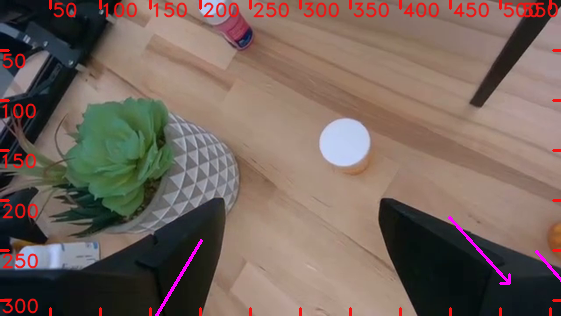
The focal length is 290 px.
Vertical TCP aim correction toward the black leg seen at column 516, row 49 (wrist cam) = up
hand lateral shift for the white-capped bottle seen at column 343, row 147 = 4.8 centimetres right
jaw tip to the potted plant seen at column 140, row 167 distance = 17.4 centimetres
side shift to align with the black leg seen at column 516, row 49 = 14.9 centimetres right
